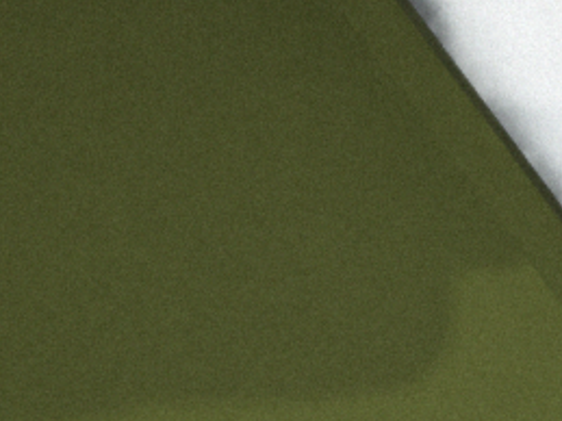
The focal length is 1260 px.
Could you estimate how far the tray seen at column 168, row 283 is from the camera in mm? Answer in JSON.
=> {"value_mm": 168}
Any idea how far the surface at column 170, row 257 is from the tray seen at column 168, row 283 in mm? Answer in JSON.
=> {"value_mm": 4}
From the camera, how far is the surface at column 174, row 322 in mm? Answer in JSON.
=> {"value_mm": 170}
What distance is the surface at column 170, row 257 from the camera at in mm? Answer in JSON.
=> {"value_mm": 167}
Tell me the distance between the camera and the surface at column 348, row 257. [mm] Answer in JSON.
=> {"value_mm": 166}
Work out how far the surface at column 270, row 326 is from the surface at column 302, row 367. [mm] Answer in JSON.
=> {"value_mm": 8}
